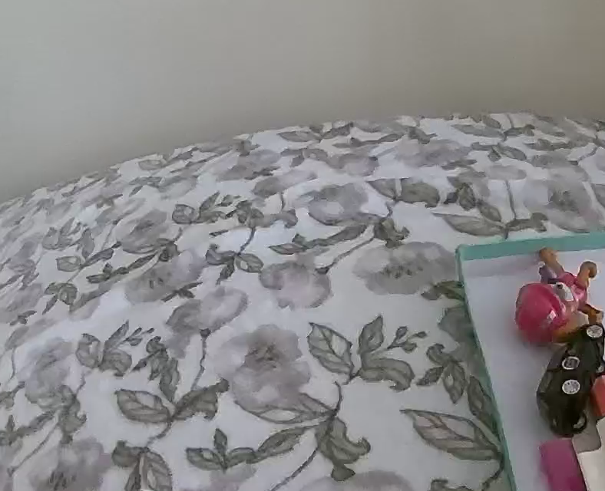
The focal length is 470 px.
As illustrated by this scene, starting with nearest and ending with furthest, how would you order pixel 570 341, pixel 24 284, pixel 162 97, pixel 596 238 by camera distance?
pixel 570 341, pixel 596 238, pixel 24 284, pixel 162 97

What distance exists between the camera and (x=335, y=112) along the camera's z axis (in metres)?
0.620

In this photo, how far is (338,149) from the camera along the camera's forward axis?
532 millimetres

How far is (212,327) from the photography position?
0.353 meters

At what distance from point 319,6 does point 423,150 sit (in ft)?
0.774

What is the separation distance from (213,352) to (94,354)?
0.116m

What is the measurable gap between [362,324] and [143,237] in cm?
28.0

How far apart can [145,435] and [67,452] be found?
71 millimetres

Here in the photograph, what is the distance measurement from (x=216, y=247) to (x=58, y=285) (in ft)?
0.652

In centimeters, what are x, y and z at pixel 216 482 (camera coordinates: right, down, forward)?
(-5.4, 13.6, 25.0)

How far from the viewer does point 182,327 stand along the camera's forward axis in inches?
14.26

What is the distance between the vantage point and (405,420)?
254 millimetres

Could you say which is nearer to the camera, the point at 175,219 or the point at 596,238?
the point at 596,238

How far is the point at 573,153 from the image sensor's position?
44.4 centimetres

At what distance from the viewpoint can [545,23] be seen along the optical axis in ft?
1.613

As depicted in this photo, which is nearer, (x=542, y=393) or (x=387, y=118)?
(x=542, y=393)

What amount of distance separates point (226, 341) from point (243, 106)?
399mm

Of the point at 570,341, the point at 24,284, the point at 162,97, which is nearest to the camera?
the point at 570,341

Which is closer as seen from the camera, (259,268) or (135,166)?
(259,268)

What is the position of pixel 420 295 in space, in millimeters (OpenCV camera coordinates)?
(84, 35, 329)

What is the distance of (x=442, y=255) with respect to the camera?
1.168ft

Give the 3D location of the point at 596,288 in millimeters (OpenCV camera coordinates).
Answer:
(211, 20, 295)

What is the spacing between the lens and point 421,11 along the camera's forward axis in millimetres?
524
